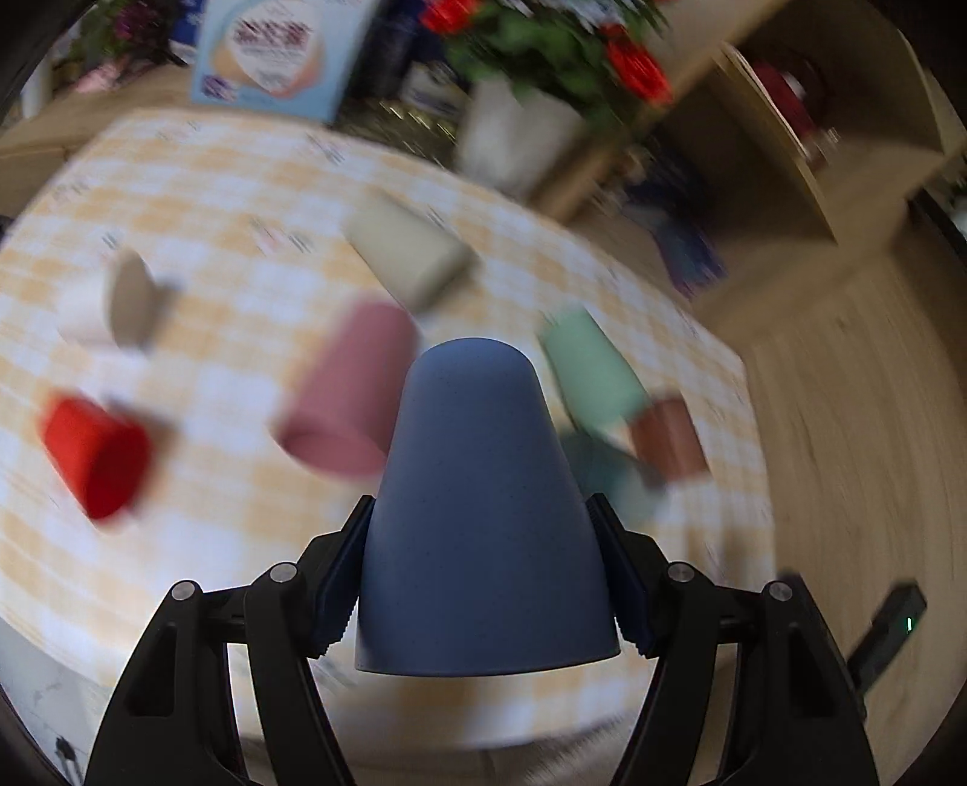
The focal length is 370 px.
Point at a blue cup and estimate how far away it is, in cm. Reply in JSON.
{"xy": [483, 514], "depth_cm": 7.8}
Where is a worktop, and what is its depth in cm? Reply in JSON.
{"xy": [230, 199], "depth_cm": 26.2}
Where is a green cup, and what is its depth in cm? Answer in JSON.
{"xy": [589, 368], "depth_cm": 30.5}
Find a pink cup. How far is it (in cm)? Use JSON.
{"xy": [350, 393], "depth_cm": 18.4}
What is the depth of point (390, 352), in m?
0.220
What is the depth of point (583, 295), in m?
0.446
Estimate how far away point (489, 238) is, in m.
0.403
